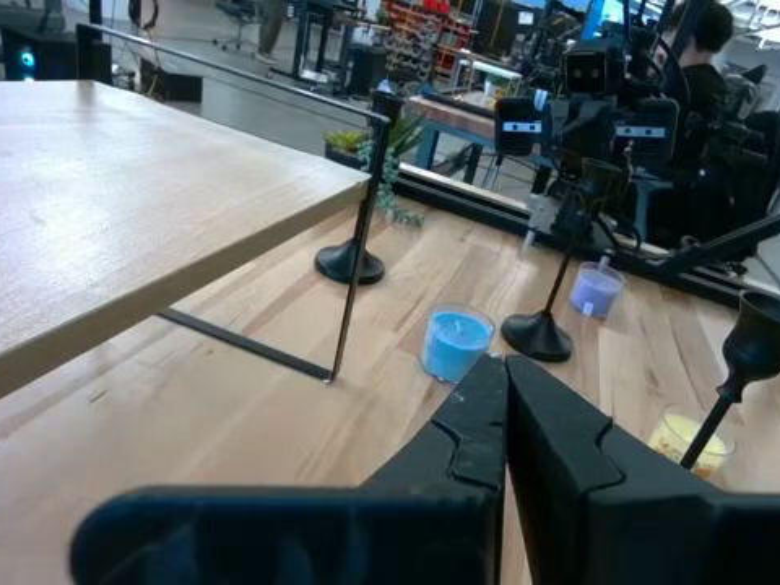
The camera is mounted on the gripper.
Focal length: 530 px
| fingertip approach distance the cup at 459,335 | 27.3 cm |
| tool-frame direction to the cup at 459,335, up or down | Down |
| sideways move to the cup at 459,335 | Left 0.7 cm |
